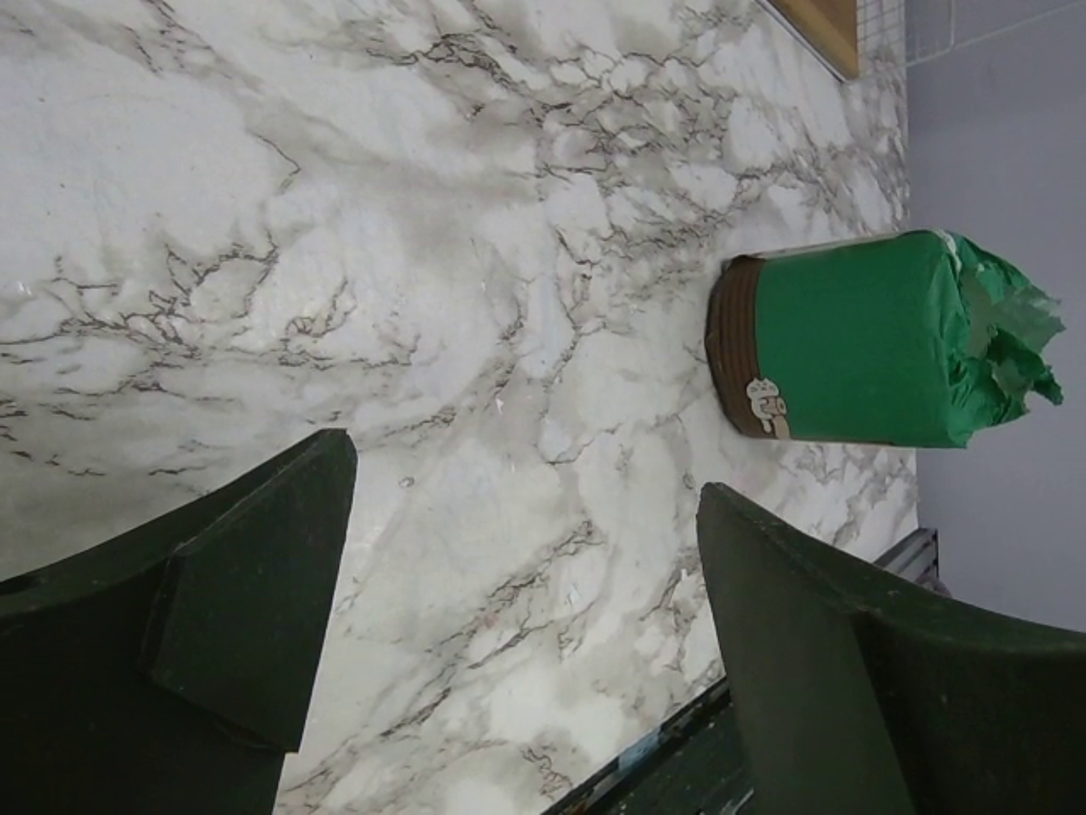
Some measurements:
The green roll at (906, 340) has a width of 11 cm.
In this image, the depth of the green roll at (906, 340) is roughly 32 cm.
